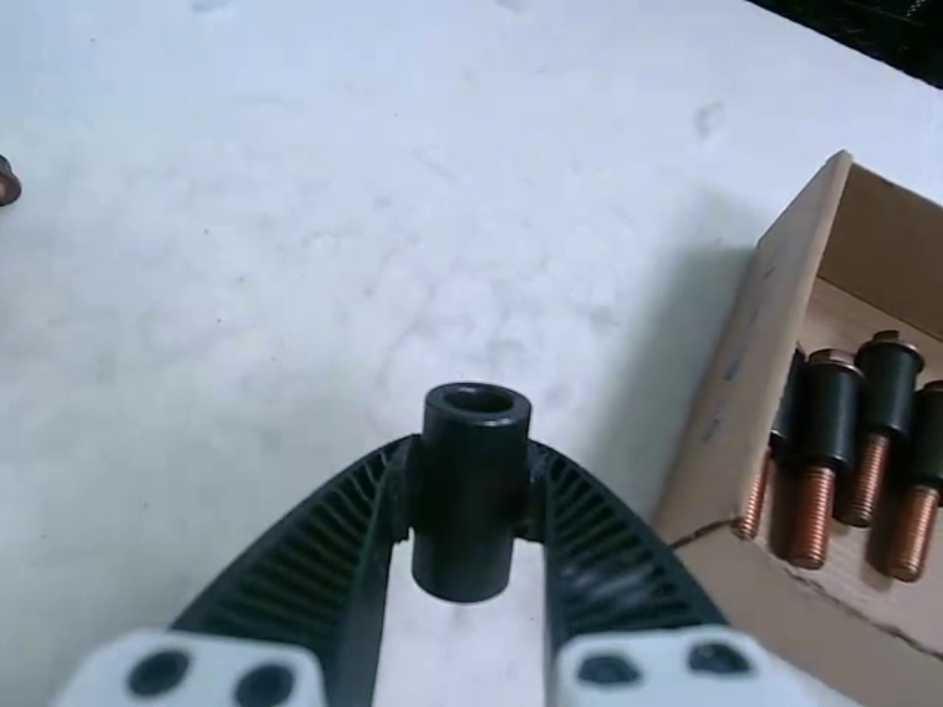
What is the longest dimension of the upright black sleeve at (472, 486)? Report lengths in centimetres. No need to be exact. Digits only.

4

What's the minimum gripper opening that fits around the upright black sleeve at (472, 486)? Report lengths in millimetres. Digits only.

20

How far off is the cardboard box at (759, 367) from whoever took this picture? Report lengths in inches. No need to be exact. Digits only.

7

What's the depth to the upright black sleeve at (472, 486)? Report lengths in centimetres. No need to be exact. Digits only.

12

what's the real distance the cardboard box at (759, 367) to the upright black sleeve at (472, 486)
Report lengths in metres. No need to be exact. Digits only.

0.10

